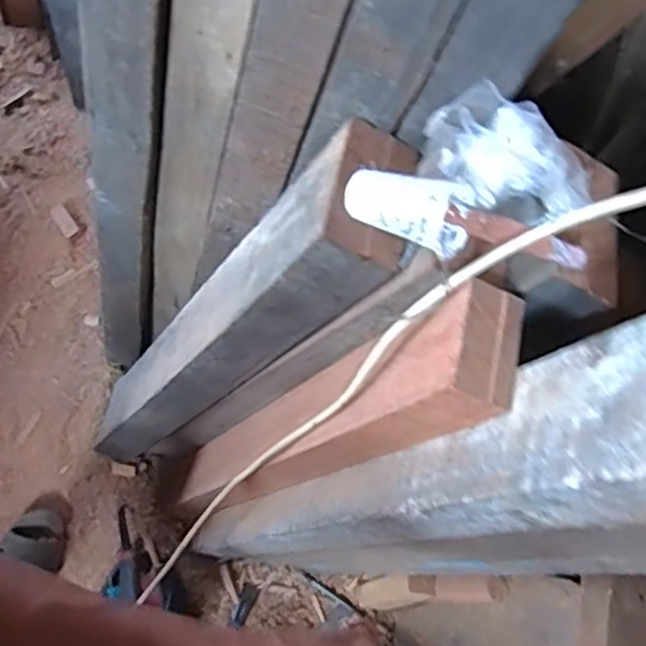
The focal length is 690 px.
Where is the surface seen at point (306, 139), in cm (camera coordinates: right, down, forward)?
(-1.8, -19.6, 73.8)

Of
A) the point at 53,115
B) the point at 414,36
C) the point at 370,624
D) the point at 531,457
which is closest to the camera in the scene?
the point at 531,457

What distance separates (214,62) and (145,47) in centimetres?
6.9

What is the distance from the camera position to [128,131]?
0.81m

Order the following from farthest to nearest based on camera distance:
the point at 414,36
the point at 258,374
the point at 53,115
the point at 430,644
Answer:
the point at 53,115 > the point at 430,644 > the point at 258,374 > the point at 414,36

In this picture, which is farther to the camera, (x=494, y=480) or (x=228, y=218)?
(x=228, y=218)

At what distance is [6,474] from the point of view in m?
1.39

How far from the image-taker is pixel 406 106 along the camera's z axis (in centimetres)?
64.4

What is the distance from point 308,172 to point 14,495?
1008 millimetres

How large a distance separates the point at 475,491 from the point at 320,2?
436 millimetres

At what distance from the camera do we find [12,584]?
440 mm

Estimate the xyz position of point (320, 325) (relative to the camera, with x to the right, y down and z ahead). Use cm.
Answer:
(-0.3, 0.3, 74.4)

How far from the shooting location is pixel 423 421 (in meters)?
0.59

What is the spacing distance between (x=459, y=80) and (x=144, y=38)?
0.31 meters

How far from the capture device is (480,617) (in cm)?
110.2

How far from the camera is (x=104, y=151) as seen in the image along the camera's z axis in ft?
2.81

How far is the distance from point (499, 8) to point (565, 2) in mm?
49

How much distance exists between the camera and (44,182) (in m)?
1.64

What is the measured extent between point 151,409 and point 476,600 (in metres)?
0.60

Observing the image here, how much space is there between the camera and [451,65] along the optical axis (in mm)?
586

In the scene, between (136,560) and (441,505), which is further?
(136,560)

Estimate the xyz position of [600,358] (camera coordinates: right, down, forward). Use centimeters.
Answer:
(19.0, 2.5, 47.4)

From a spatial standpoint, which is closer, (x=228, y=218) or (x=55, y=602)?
(x=55, y=602)
